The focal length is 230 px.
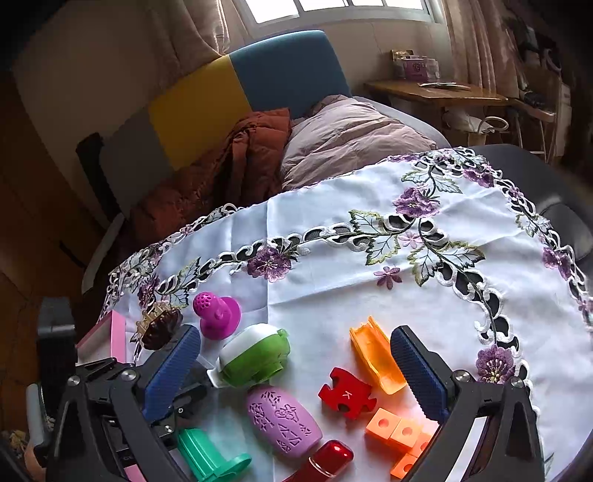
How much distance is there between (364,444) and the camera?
0.423 ft

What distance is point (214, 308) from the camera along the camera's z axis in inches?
8.96

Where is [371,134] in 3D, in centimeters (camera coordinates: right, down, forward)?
(16.7, -27.3, 42.6)

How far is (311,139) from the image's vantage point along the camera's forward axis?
0.499 metres

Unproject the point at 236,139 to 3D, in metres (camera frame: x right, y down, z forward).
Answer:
(-0.157, -0.322, 0.537)

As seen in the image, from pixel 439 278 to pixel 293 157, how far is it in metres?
0.446

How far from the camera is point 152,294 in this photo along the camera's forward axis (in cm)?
32.0

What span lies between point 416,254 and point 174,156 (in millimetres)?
892

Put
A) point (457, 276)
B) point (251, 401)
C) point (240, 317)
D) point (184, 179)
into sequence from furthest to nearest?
point (184, 179), point (240, 317), point (457, 276), point (251, 401)

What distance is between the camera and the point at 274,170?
0.531 metres

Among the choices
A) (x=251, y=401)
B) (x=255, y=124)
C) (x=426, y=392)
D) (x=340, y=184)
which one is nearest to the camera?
(x=426, y=392)

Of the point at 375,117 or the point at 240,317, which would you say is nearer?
the point at 240,317

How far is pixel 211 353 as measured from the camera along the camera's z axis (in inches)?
8.89

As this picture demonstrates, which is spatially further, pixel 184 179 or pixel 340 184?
pixel 184 179

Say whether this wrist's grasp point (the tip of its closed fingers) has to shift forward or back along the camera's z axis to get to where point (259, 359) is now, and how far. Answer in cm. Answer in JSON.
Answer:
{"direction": "forward", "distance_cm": 3.5}

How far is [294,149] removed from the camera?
528 mm

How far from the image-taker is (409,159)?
339 millimetres

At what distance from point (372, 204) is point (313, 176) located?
204mm

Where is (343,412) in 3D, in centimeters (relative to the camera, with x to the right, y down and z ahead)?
(3.8, 12.0, 14.8)

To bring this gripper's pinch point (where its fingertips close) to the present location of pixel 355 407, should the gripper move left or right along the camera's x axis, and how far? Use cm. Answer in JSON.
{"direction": "right", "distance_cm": 4.5}

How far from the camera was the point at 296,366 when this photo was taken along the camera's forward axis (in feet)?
0.633

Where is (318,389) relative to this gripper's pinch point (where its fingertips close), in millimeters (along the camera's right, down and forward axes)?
(19, 76, 44)

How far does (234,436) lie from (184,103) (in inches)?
37.83

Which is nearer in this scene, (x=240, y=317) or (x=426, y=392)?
(x=426, y=392)

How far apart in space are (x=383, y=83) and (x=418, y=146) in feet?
2.351

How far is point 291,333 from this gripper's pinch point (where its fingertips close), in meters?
0.095

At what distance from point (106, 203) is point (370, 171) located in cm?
124.0
